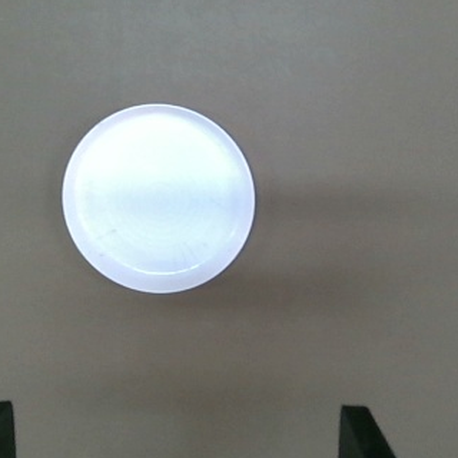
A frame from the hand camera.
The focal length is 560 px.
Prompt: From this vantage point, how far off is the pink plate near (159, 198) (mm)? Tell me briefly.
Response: The camera sees the pink plate near (159, 198) at a depth of 545 millimetres.

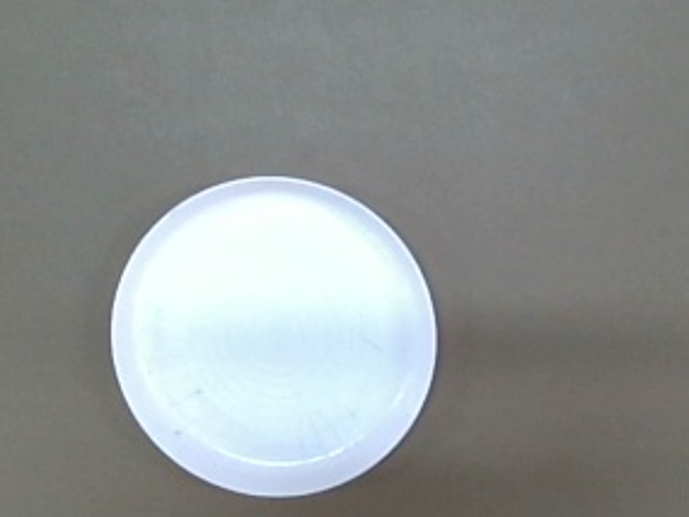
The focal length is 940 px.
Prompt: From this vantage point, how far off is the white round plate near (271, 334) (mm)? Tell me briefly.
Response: The camera sees the white round plate near (271, 334) at a depth of 544 millimetres.

